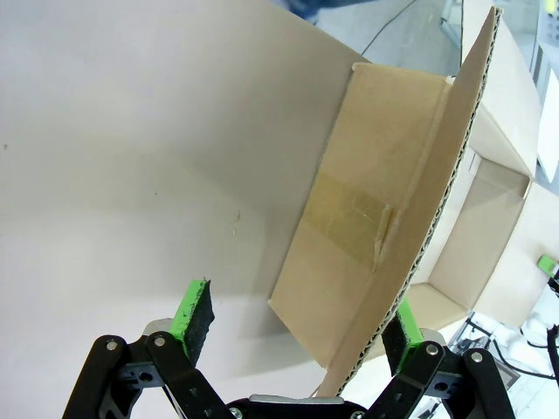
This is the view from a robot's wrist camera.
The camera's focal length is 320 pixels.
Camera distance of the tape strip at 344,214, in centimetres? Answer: 25.2cm from the camera.
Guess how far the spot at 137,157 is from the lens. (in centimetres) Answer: The depth is 20.5cm.
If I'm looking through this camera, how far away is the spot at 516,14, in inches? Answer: Roughly 44.2in.
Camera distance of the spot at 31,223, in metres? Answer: The spot at 31,223 sits about 0.177m away.
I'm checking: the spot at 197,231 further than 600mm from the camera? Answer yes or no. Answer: No
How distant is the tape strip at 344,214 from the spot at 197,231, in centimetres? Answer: My estimate is 12.0cm.
